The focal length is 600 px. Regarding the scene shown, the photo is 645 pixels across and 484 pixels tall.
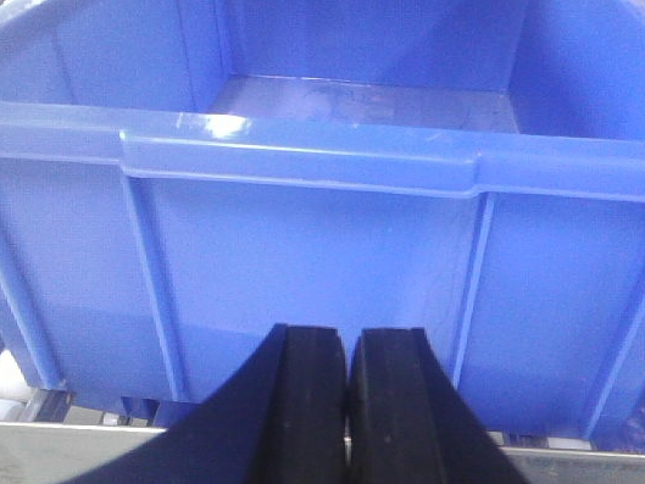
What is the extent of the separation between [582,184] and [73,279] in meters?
0.214

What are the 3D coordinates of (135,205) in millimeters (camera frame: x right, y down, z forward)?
(-71, -14, 230)

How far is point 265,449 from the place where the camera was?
0.254 ft

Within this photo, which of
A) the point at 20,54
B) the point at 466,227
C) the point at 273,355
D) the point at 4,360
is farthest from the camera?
the point at 4,360

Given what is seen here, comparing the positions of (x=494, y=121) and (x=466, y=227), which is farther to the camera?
(x=494, y=121)

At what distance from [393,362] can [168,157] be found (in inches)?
5.11

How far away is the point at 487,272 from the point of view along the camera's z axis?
0.240 meters

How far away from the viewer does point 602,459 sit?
0.278 metres

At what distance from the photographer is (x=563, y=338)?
0.261m

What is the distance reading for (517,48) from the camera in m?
0.617

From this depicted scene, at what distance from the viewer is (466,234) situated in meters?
0.228

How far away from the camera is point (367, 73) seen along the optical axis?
65.1 centimetres

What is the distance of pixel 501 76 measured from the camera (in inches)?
25.13

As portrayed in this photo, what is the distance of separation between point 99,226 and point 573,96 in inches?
13.05

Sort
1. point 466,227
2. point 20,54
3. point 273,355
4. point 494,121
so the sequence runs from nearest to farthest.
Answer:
point 273,355 < point 466,227 < point 20,54 < point 494,121

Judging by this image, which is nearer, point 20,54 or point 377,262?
point 377,262

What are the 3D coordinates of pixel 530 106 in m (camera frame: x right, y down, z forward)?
(0.186, -0.121, 0.536)

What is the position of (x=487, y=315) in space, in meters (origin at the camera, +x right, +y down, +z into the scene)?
(0.070, 0.031, 0.256)

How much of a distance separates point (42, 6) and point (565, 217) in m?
0.283

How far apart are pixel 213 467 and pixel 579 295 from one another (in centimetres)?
21.0

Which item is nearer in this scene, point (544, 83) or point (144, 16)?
point (144, 16)

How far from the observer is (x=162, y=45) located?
47.7 centimetres

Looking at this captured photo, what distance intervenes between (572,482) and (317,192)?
187mm
